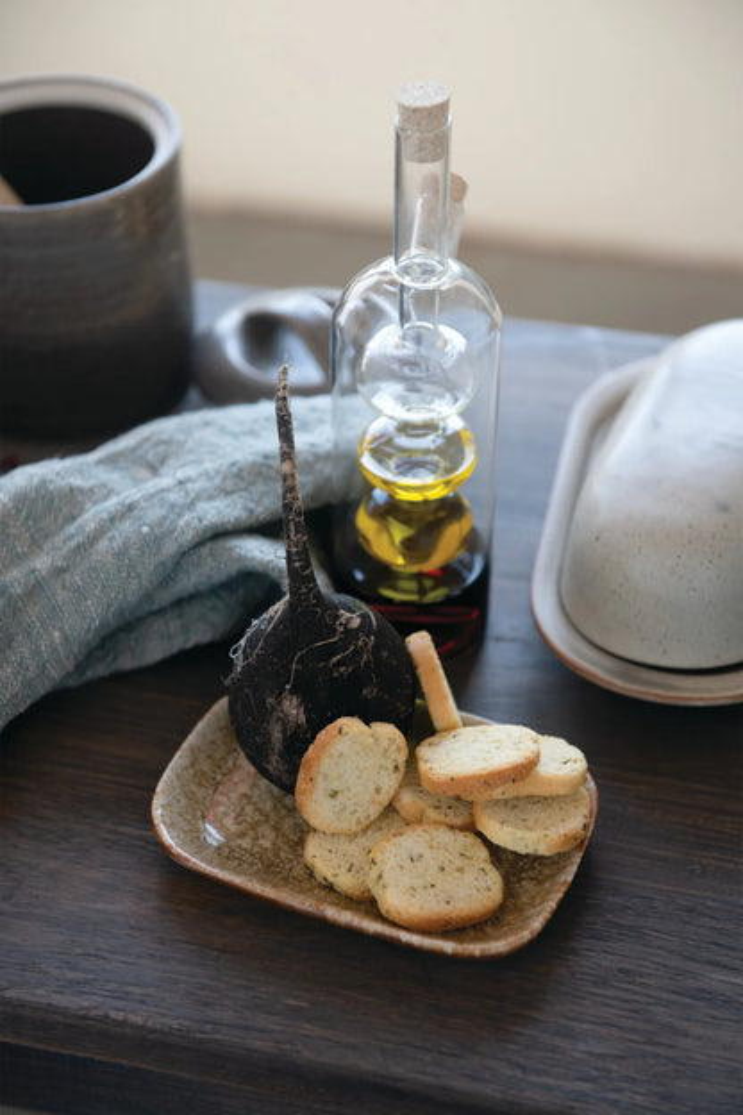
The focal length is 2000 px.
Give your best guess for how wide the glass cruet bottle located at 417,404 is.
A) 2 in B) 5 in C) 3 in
C
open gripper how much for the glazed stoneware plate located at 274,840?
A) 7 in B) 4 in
B
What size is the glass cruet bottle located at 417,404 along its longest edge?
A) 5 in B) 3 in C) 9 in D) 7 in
C
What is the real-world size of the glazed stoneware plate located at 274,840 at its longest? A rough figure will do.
7 in
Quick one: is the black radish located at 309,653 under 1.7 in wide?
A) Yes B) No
B
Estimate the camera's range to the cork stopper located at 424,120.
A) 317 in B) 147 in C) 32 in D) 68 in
C
